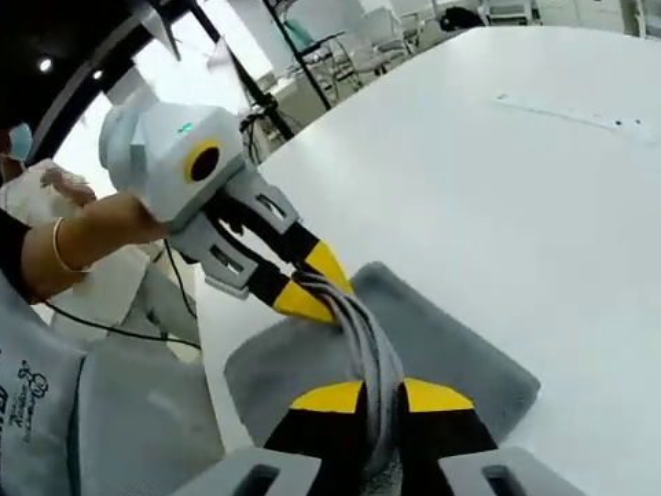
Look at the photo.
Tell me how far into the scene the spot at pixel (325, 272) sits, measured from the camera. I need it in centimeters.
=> Somewhere near 20.9 cm.
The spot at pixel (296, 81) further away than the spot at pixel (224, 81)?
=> Yep.
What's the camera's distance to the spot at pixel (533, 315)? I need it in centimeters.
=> Roughly 16.7 cm from the viewpoint.
